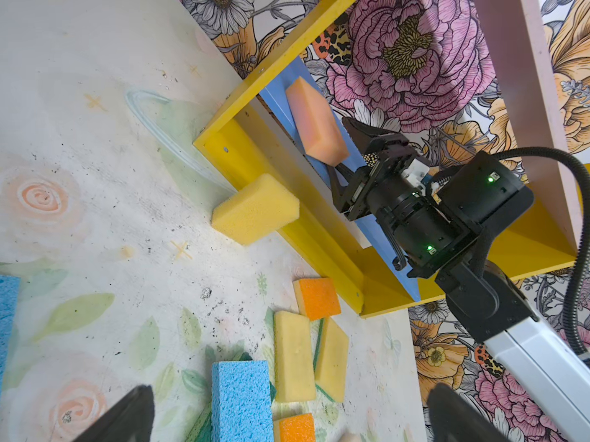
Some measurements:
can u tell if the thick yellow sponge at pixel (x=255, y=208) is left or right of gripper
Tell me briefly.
The thick yellow sponge at pixel (x=255, y=208)? left.
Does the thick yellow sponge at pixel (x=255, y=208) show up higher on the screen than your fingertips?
Yes.
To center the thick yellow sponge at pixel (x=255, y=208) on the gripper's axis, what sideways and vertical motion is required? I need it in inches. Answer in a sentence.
Shift 1.7 inches left and 1.6 inches down.
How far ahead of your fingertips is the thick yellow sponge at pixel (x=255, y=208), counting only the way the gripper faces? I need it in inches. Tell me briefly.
Around 11.3 inches to go.
